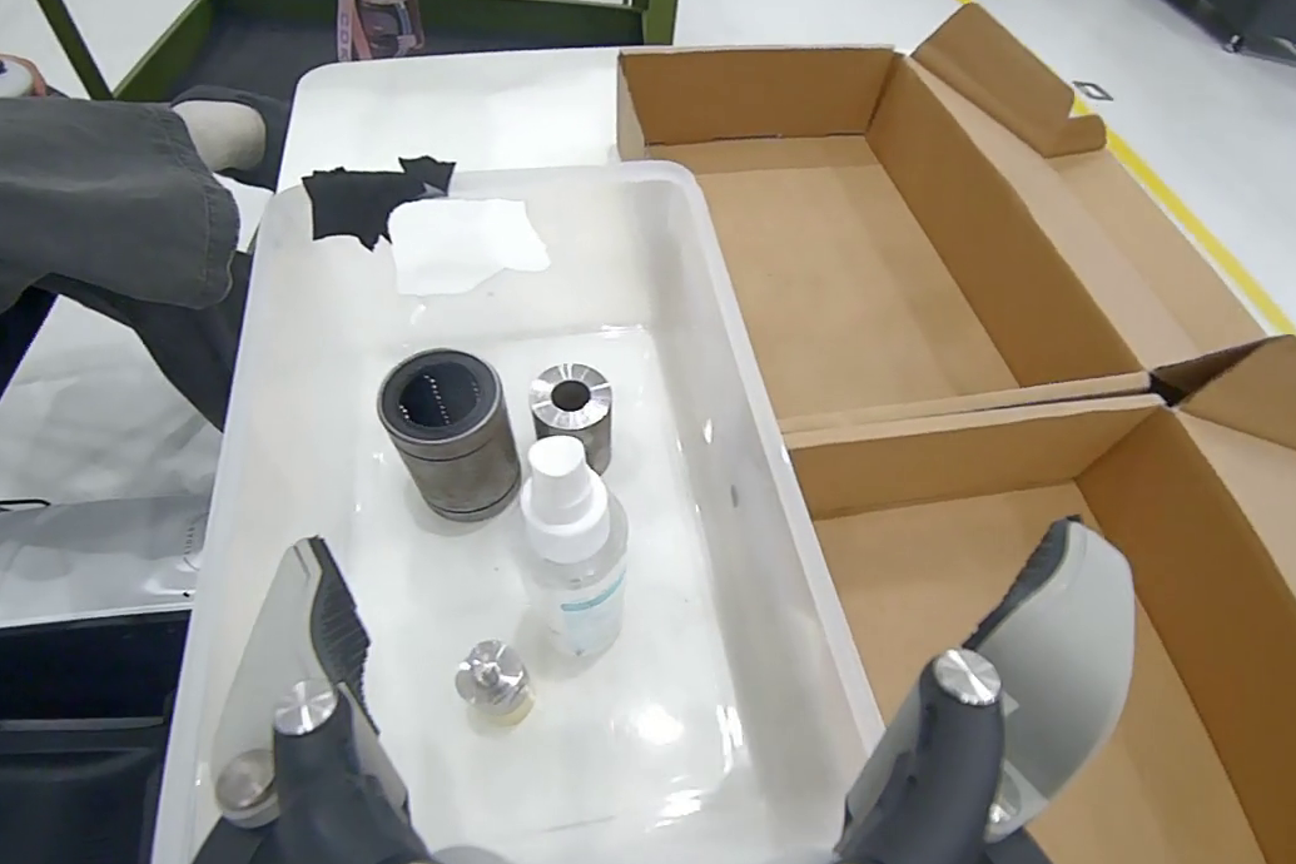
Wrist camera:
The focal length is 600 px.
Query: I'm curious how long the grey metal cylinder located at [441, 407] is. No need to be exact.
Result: about 8 cm
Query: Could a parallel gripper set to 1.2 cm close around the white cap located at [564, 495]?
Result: no
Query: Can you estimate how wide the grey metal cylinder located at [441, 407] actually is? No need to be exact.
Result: about 5 cm
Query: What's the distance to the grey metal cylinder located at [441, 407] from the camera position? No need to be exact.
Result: about 28 cm
